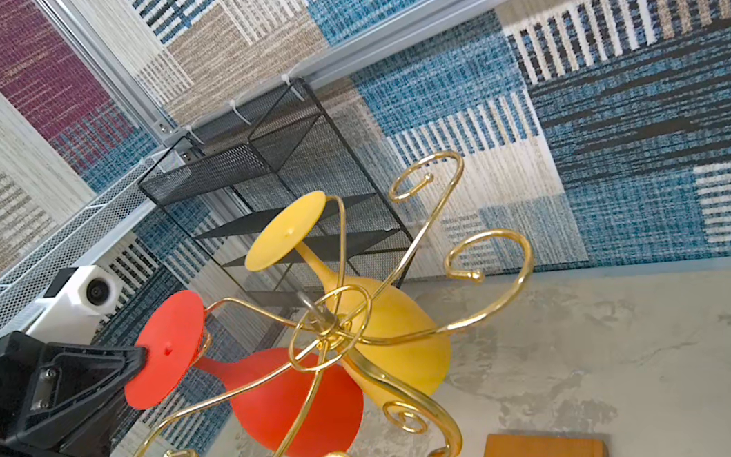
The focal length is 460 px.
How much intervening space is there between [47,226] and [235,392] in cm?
59.3

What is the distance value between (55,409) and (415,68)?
0.487m

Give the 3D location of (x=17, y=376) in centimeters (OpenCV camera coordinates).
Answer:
(-23.0, 9.3, 31.6)

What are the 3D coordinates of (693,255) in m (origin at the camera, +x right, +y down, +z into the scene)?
(0.412, 0.032, 0.564)

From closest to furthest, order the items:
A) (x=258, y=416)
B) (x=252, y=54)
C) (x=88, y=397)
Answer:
1. (x=88, y=397)
2. (x=258, y=416)
3. (x=252, y=54)

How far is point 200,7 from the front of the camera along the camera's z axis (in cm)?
67.2

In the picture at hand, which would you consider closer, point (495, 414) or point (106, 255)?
point (495, 414)

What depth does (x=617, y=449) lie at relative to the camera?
1.427 feet

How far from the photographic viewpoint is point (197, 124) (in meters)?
0.778

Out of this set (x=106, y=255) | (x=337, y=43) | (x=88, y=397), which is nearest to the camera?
(x=88, y=397)

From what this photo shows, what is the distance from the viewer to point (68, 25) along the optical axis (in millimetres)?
802

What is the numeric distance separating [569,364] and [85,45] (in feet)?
2.878

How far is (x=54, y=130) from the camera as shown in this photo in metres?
0.777

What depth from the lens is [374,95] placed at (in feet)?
2.117

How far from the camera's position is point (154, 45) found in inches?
30.16

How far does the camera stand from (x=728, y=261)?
530mm

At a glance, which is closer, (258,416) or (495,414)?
(258,416)

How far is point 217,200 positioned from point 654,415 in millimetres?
795

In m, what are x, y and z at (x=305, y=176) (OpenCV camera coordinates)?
(-0.101, -0.082, 0.812)

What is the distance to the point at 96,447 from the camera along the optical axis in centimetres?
33.7

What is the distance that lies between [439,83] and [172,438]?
28.66 inches

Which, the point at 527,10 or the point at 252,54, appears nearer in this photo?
the point at 527,10

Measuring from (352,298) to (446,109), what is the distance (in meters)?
0.386
